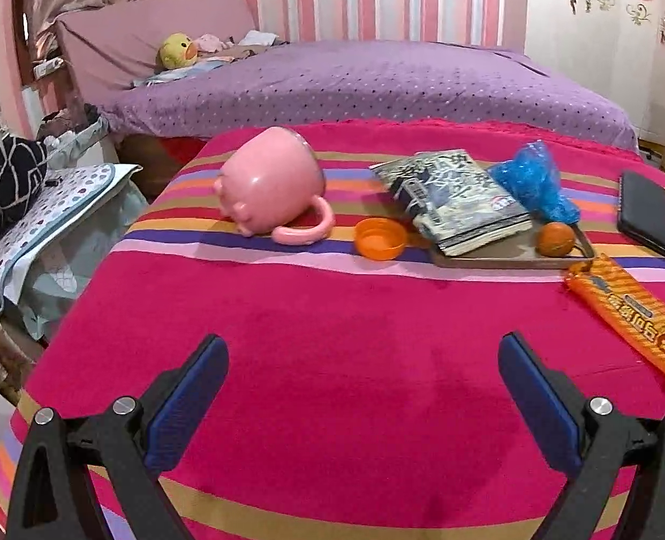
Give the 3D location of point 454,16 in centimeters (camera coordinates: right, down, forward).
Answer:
(95.8, -206.4, 198.5)

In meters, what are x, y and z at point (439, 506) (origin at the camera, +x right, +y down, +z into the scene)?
(0.045, 0.110, 0.118)

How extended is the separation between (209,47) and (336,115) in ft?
4.60

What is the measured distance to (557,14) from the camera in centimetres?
131.1

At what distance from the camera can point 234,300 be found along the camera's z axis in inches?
8.68

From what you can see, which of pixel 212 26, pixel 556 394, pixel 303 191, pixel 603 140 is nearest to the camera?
pixel 556 394

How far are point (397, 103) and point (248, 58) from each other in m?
1.22

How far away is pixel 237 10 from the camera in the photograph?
2.05 meters

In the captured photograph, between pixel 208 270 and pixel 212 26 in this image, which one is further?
pixel 212 26

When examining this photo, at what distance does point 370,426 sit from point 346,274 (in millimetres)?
110

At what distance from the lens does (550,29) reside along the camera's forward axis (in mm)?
1409

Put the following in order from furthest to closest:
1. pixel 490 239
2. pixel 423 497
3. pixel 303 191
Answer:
1. pixel 303 191
2. pixel 490 239
3. pixel 423 497

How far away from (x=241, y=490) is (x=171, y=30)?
2216 millimetres

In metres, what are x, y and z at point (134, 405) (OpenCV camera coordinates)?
(-0.051, 0.035, 0.068)

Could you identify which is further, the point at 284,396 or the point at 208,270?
the point at 208,270

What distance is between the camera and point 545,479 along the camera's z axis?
114mm

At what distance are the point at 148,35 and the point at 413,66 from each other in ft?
4.82

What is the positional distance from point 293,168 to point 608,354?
26.3 cm

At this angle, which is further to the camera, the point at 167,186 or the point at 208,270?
the point at 167,186

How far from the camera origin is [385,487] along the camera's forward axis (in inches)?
5.06

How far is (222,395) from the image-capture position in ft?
0.56

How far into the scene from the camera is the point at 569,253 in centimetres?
22.6

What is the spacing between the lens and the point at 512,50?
1.80 metres
